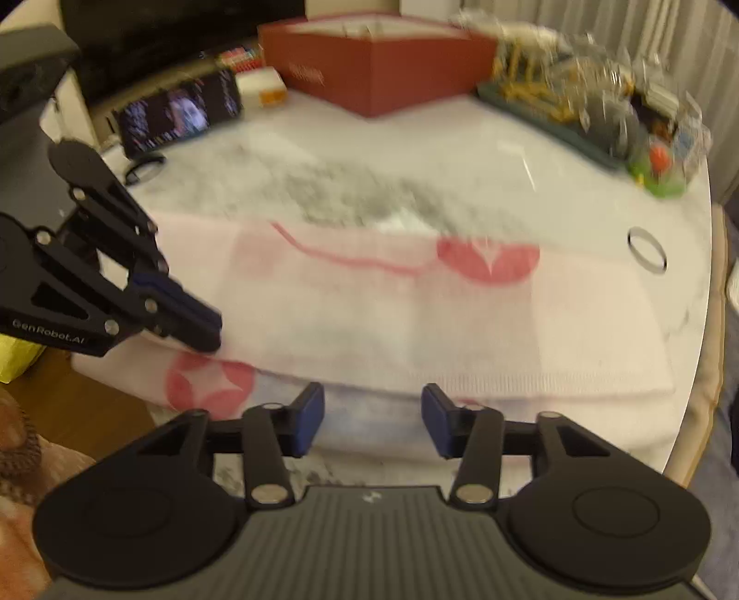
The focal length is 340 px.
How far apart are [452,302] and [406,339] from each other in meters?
0.040

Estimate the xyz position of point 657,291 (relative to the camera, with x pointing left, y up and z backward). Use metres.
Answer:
(-0.247, 0.027, -0.219)

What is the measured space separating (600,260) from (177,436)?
296 mm

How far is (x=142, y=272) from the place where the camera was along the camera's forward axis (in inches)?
5.34

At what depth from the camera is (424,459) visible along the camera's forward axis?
0.518 feet

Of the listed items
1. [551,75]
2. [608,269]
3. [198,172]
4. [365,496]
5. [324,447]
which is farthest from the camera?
[551,75]

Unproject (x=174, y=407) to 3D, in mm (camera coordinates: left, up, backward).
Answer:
(111, -48, -165)

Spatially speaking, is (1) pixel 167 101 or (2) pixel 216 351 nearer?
(2) pixel 216 351

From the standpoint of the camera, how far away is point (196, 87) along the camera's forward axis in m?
0.299

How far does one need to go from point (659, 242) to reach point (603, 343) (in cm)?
18.1

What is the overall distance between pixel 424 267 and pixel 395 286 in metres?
0.025

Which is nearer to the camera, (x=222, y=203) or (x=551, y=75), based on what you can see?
(x=222, y=203)

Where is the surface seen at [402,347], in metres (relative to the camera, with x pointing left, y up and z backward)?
(-0.018, -0.014, -0.191)

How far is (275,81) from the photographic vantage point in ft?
1.161

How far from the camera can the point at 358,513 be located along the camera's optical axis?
2.10 inches

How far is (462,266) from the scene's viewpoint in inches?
8.79

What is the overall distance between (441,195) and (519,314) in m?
0.121

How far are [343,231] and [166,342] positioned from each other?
142 mm

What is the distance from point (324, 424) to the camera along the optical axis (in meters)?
0.166

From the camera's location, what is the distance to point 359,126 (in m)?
0.330

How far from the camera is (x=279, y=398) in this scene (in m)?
0.172

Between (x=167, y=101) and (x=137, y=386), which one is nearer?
(x=137, y=386)

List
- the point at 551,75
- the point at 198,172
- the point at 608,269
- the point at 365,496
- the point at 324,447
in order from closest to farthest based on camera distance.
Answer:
the point at 365,496
the point at 324,447
the point at 608,269
the point at 198,172
the point at 551,75
